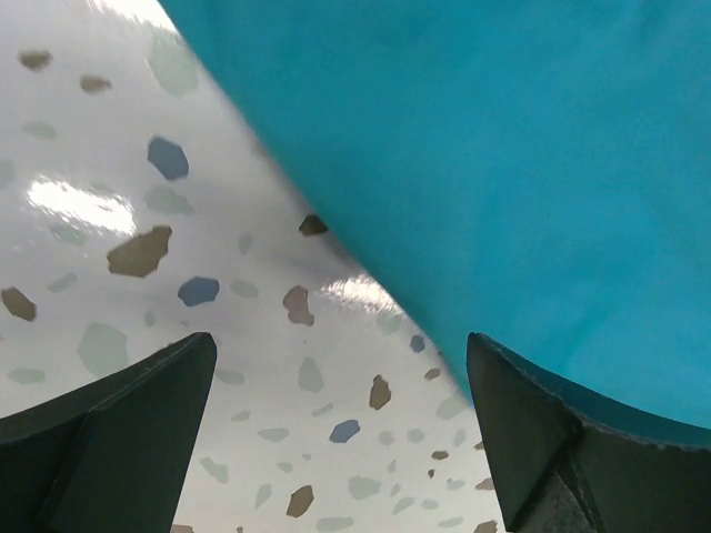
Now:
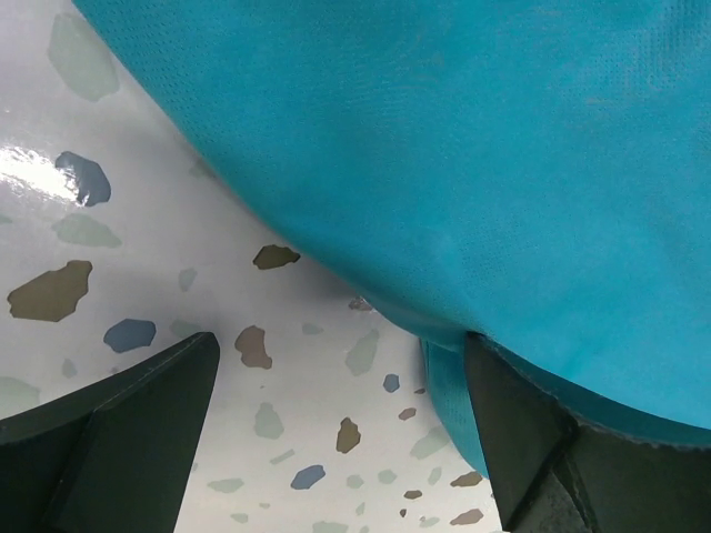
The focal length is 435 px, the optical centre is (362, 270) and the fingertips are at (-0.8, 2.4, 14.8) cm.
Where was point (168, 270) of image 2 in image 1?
[230, 235]
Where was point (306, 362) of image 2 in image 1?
[342, 321]
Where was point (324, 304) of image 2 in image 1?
[357, 268]
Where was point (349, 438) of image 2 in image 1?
[381, 394]
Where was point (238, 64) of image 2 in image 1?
[289, 64]
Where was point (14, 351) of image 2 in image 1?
[110, 302]
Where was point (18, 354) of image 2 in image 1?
[112, 305]
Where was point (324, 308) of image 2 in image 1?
[357, 271]
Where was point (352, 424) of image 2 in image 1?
[383, 382]
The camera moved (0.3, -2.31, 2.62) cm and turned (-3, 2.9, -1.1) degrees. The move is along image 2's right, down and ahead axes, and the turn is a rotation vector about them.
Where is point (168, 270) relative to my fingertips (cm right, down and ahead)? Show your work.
In image 1: (230, 235)
Lens distortion: small
Without the rotation = (230, 235) rotated by (3, -2.9, 1.1) degrees = (206, 208)
Shift in y = 208 − 270 = -62 px
Pixels from centre = 208 − 270 = -62 px
Depth = (focal length × move down − pixels from centre × move ahead) / shift = (435 × (-2.31) − (-62) × 2.62) / (-62) = (-1004.85 − (-162.44)) / (-62) = -842.41 / (-62) = 13.6 cm
Right of the camera = (x − centre x) × depth / focal length = (168 − 362) × 13.6 / 435 = -6.1 cm
Down from the camera = (y − centre y) × depth / focal length = (270 − 270) × 13.6 / 435 = 0.0 cm
From the fingertips = (right, down, depth) − fingertips = (-6.1, 0.0, 13.6) − (-0.8, 2.4, 14.8) = (-5.3, -2.4, -1.2) cm
Would closing now pinch that exact spot? no
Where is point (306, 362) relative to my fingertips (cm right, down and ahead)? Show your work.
In image 1: (342, 321)
Lens distortion: small
Without the rotation = (342, 321) rotated by (3, -2.9, 1.1) degrees = (319, 298)
Shift in y = 298 − 362 = -64 px
Pixels from centre = 298 − 270 = 28 px
Depth = (focal length × move down − pixels from centre × move ahead) / shift = (435 × (-2.31) − 28 × 2.62) / (-64) = (-1004.85 − 73.36) / (-64) = -1078.21 / (-64) = 16.8 cm
Right of the camera = (x − centre x) × depth / focal length = (306 − 362) × 16.8 / 435 = -2.2 cm
Down from the camera = (y − centre y) × depth / focal length = (362 − 270) × 16.8 / 435 = 3.6 cm
From the fingertips = (right, down, depth) − fingertips = (-2.2, 3.6, 16.8) − (-0.8, 2.4, 14.8) = (-1.4, 1.2, 2.0) cm
Would closing now pinch that exact spot? no
